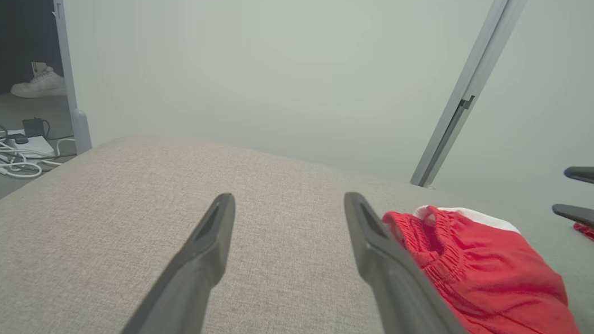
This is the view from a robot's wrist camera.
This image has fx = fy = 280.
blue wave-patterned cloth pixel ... no blue wave-patterned cloth visible
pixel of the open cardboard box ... not in the image
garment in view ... yes
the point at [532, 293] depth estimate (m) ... 0.224
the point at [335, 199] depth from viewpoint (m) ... 0.367
